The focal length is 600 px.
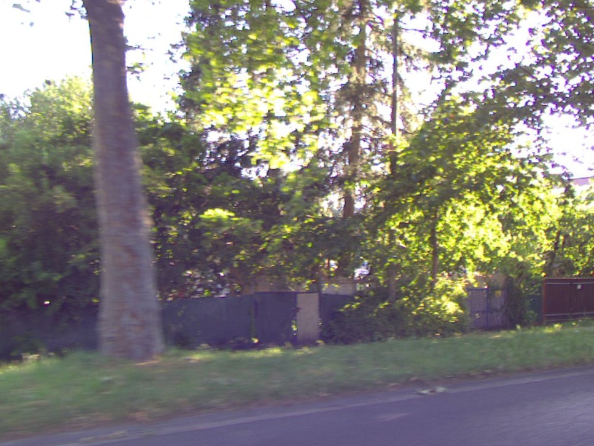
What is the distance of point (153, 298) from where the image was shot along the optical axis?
7.35 m

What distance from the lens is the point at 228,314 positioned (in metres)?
15.8

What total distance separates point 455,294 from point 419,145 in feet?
27.2

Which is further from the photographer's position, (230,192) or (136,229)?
(230,192)

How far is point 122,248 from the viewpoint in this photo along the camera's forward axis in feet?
23.0

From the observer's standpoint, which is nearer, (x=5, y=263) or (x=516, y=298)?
(x=5, y=263)

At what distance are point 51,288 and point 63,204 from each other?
252 cm

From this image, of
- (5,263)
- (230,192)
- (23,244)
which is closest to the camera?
(5,263)

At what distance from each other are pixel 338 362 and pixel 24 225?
23.9ft

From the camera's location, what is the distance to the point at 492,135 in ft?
54.0

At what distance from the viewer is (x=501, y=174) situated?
1661cm

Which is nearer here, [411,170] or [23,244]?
[23,244]

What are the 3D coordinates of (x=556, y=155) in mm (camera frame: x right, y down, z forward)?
(7884, -1984, 20470)

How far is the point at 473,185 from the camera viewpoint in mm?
16295

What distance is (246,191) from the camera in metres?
17.5

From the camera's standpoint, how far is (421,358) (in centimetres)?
843

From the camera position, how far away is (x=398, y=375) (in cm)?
736

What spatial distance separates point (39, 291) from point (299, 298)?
7.67 metres

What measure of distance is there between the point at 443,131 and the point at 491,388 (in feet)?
31.1

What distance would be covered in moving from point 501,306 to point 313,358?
55.6 ft

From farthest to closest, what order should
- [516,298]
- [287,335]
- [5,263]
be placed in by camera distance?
[516,298] → [287,335] → [5,263]

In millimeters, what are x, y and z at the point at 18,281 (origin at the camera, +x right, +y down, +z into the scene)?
(-5988, 1195, 12265)

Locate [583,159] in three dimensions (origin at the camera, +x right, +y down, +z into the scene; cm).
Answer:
(912, -195, 2161)
